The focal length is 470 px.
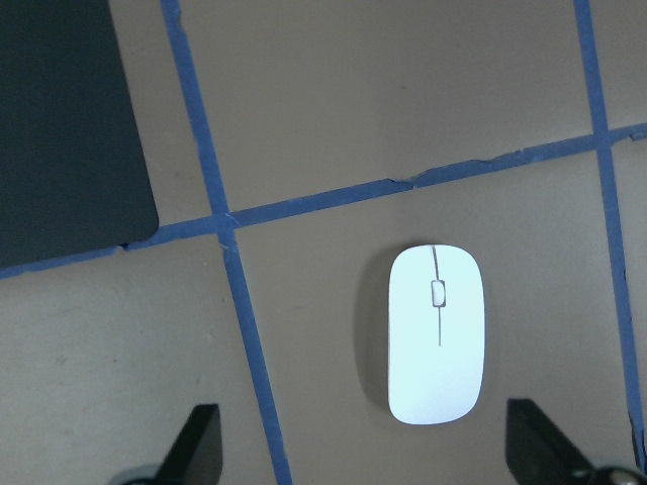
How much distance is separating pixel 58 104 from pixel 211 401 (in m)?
0.195

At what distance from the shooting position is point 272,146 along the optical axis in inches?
10.78

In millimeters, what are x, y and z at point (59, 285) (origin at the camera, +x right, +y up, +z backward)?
(-158, -27, -272)

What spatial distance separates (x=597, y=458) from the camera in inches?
12.57

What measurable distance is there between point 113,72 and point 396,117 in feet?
0.534

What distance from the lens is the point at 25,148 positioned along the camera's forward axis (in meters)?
0.260

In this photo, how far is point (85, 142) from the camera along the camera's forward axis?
0.862 ft

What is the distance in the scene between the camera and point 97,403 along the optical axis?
28.3 cm

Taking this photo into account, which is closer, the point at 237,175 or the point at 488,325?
the point at 237,175

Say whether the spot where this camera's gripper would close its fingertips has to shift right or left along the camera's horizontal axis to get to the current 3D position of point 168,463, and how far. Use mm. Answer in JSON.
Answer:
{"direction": "left", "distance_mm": 50}

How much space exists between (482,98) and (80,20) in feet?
0.765

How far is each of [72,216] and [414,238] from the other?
202 millimetres

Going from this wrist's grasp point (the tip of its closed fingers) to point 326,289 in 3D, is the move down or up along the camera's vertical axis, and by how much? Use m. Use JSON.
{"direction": "up", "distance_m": 0.029}

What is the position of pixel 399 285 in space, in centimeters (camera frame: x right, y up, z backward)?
(4.1, -2.7, -27.1)

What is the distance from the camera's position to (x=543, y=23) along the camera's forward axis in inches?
11.01

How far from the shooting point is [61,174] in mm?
263

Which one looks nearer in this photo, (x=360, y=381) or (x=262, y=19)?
(x=262, y=19)

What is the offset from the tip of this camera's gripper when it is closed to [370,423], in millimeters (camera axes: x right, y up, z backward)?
(16, -59, -142)

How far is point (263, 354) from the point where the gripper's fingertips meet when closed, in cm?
13.9

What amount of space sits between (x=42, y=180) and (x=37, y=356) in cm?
10.4

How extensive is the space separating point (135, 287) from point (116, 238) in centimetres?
3.1

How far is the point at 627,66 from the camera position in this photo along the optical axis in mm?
287

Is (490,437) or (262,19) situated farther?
(490,437)

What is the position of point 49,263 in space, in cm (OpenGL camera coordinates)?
(-16.2, -1.4, -27.0)

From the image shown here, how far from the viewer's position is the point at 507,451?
0.146 m
